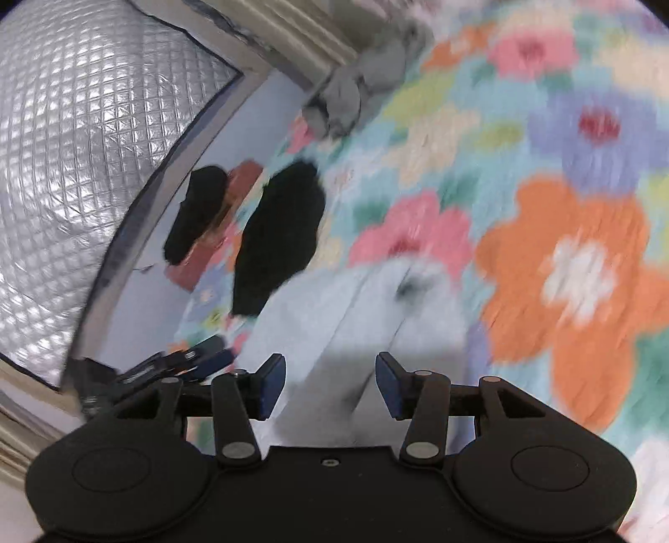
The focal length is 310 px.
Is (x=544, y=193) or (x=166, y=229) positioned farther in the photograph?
(x=166, y=229)

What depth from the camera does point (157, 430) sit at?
5.7cm

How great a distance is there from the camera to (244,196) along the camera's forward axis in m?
0.856

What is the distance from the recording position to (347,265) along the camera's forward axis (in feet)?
1.143

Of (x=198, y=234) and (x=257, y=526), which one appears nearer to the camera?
(x=257, y=526)

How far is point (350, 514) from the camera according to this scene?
4.1 cm

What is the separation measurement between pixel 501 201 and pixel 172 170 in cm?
110.4

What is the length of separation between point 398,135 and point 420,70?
0.201 metres

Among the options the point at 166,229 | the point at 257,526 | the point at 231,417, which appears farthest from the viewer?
the point at 166,229

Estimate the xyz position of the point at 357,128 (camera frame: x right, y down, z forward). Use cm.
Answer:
(5.3, -29.6, 51.2)

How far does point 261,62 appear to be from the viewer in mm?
1100

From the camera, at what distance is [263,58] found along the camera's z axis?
3.618 ft

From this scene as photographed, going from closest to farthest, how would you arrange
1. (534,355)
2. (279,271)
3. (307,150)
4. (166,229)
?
1. (534,355)
2. (279,271)
3. (307,150)
4. (166,229)

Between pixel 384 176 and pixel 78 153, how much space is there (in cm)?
106.5

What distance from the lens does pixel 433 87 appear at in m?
0.394

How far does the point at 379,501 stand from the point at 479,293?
0.666 ft

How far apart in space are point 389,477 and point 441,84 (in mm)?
513

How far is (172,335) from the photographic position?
1053mm

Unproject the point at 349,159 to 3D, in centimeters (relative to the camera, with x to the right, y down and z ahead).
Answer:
(3.4, -21.4, 47.5)

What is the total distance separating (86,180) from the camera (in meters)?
0.772

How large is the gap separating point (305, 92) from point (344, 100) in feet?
3.132

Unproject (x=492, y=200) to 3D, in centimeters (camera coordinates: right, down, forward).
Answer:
(14.3, -7.9, 23.7)

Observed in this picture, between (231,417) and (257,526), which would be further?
(231,417)
